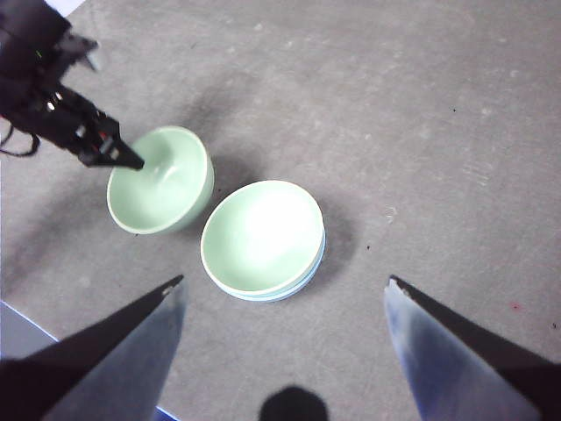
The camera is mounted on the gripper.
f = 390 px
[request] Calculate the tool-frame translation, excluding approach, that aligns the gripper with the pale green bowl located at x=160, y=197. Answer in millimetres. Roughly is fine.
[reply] Go 168mm to the left and 105mm down.
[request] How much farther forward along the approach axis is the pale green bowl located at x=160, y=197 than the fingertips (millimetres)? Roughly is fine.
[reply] Roughly 383mm.
